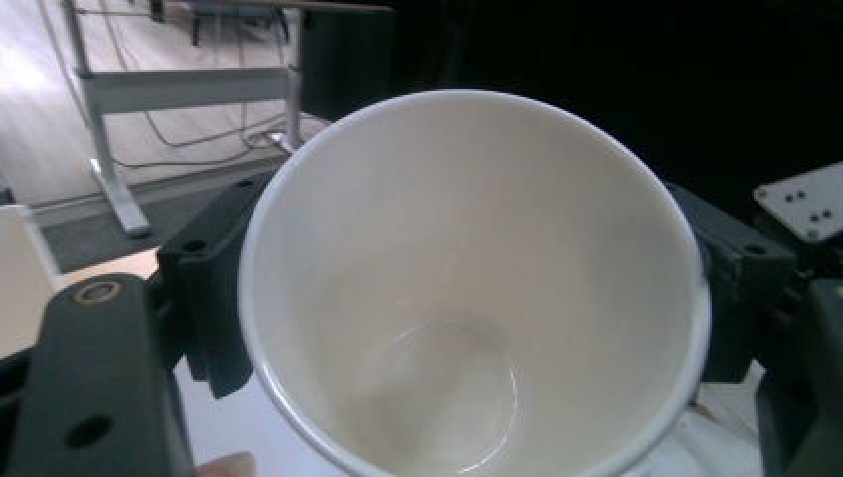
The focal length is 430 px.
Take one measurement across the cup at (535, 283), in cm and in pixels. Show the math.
True size ≈ 8.2 cm
Edges: (239, 283), (706, 283)
Size in pixels = 706 − 239 = 467 px
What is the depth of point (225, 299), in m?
0.07
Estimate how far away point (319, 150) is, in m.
0.09
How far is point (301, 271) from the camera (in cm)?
9.5
